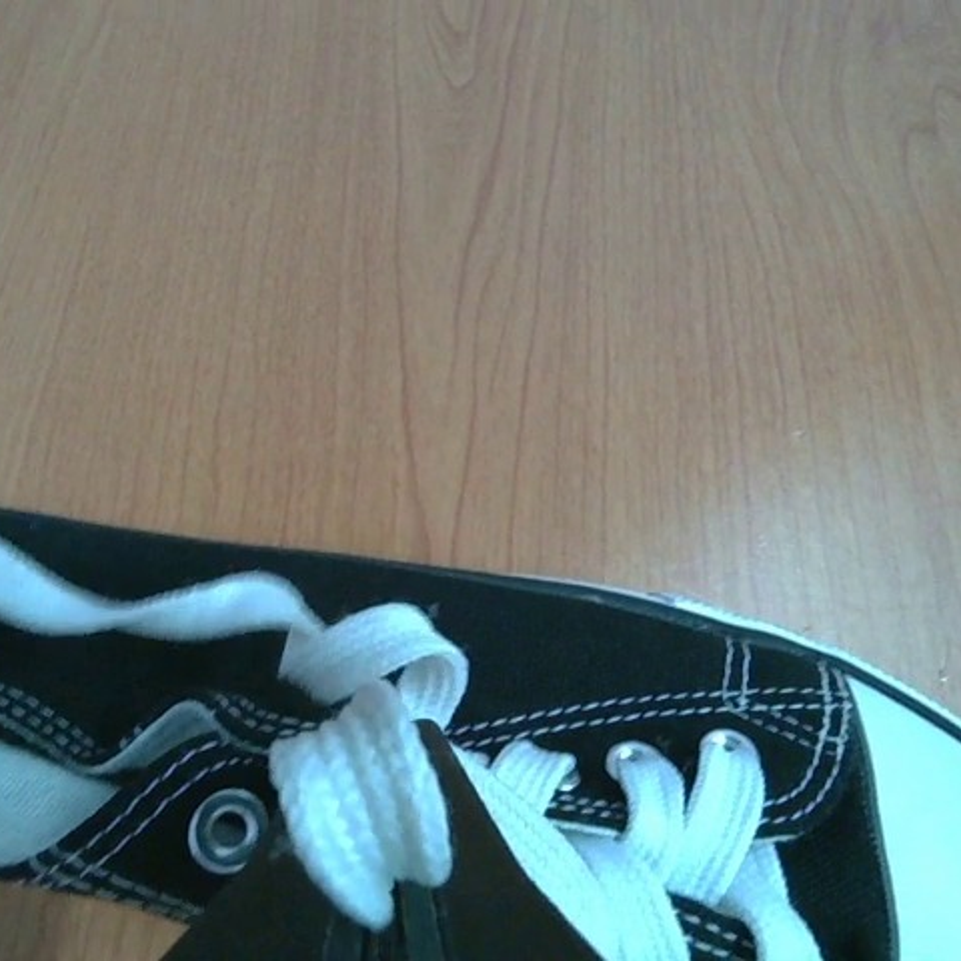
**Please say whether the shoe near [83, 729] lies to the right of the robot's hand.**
no

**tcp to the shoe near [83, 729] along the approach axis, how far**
Still 25 mm.

